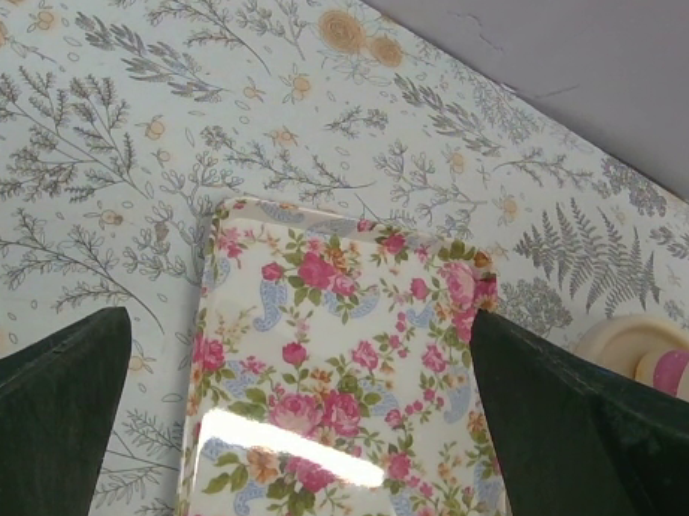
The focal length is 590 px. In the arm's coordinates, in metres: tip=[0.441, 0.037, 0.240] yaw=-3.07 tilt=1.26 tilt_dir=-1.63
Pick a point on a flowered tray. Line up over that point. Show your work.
Flowered tray: at (340, 483)
Spot straight below the gripper: (162, 406)
Error right in the image ~ 0.110 m
Error up in the image ~ -0.041 m
Image right, in the arm's axes = (cos(yaw), sin(yaw)) = (cos(-3.07), sin(-3.07)) = (-0.997, -0.072)
Image up, in the arm's axes = (-sin(yaw), cos(yaw)) = (0.072, -0.997)
Move = error right * image right + error up * image up = 0.110 * (-0.997, -0.072) + (-0.041) * (0.072, -0.997) = (-0.113, 0.033) m
New position = tip + move = (0.441, 0.037) + (-0.113, 0.033) = (0.328, 0.070) m
Distance to move = sqrt((-0.113)**2 + 0.033**2) = 0.118 m
Lined up before the move (within 0.02 m)? 0.118 >= 0.02, so no
